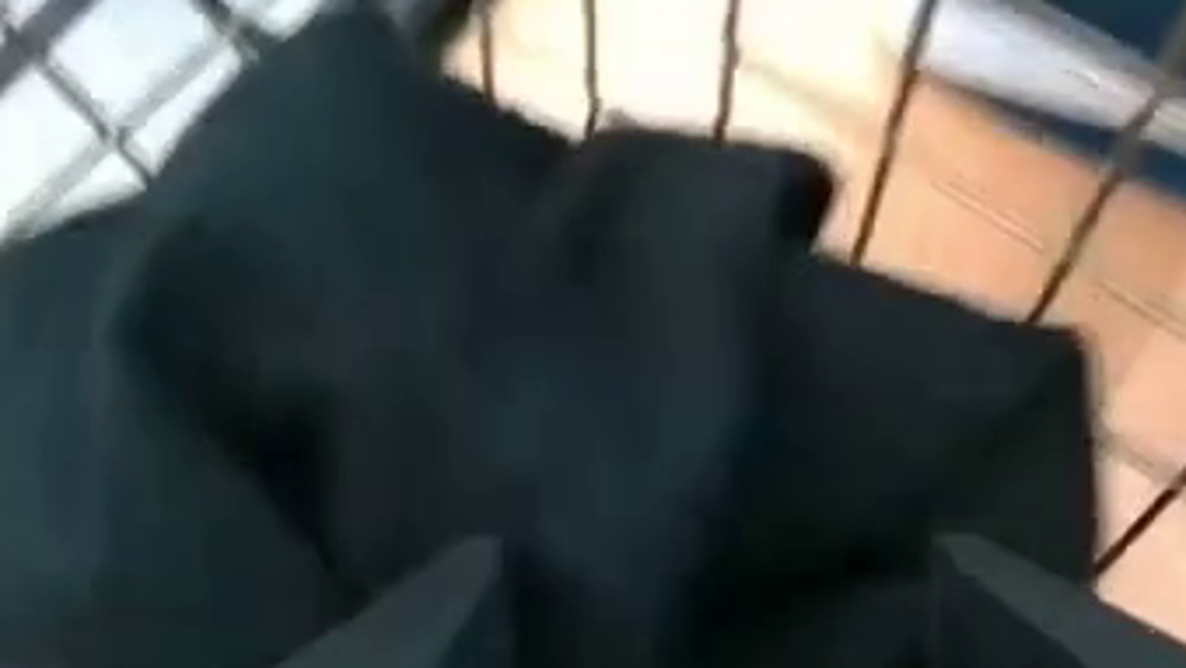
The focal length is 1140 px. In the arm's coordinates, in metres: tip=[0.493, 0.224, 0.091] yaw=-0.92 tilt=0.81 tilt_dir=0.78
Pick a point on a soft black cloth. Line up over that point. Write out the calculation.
Soft black cloth: pixel (456, 400)
Spot straight below the gripper: (712, 595)
Error right in the picture ~ -0.027 m
Error up in the picture ~ 0.022 m
Picture right, in the arm's axes = (cos(yaw), sin(yaw)) = (cos(-0.92), sin(-0.92)) = (0.606, -0.796)
Picture up, in the arm's axes = (-sin(yaw), cos(yaw)) = (0.796, 0.606)
Move = error right * picture right + error up * picture up = -0.027 * (0.606, -0.796) + 0.022 * (0.796, 0.606) = (0.001, 0.035) m
Goal = tip + move = (0.493, 0.224) + (0.001, 0.035) = (0.494, 0.259) m
Distance to move = sqrt(0.001**2 + 0.035**2) = 0.035 m
Lined up already (within 0.02 m)? 0.035 >= 0.02, so no
